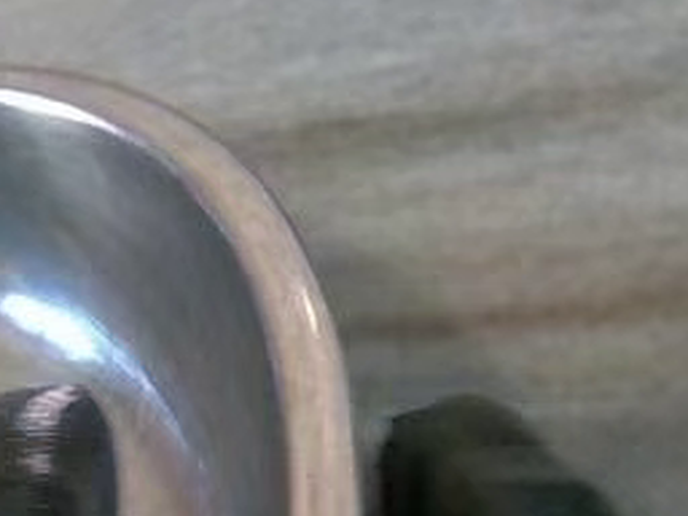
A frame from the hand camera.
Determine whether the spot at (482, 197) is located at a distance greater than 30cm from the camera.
No

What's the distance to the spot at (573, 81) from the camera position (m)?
Looks like 0.136m.

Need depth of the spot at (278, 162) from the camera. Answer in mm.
It's about 140mm away.

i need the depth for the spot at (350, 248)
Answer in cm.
12.5cm, roughly.

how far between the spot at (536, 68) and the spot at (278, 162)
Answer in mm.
That's roughly 33mm.

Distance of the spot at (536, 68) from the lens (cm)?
Depth: 14.0cm.

